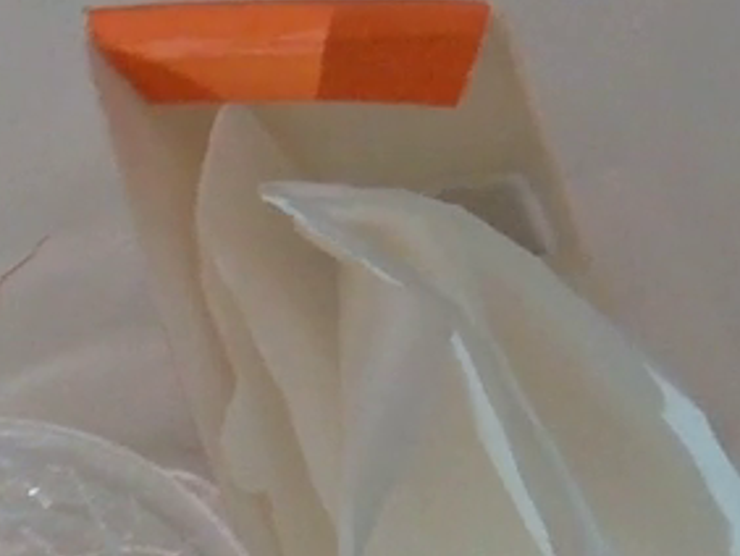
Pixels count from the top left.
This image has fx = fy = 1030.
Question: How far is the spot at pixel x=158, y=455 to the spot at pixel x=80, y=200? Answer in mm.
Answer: 67

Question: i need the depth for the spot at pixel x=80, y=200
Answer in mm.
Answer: 260

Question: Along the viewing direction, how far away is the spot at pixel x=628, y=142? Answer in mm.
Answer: 261

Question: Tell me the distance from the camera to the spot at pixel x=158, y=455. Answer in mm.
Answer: 249

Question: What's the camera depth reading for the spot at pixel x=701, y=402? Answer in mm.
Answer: 249

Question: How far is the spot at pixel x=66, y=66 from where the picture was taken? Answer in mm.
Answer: 267

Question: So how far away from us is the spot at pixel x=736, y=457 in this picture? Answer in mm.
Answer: 247

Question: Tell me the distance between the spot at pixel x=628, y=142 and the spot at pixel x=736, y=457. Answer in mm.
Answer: 81

